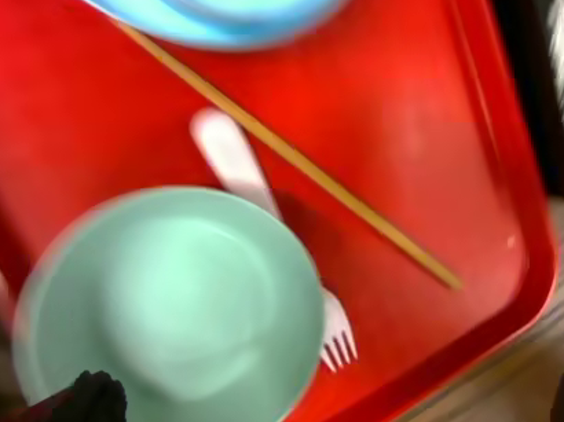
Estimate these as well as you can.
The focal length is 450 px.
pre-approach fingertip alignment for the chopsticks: left 0.022 metres; up 0.002 metres
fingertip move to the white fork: left 0.051 metres; up 0.017 metres; forward 0.152 metres
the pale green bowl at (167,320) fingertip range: 0.154 metres
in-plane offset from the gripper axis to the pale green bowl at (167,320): left 0.086 metres; down 0.063 metres
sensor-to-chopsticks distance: 0.242 metres
